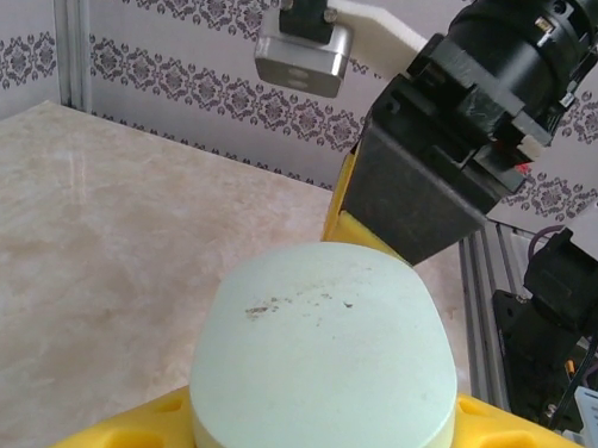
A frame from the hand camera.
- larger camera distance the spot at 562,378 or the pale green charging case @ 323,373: spot at 562,378
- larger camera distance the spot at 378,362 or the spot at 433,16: spot at 433,16
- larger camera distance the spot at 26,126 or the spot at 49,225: spot at 26,126
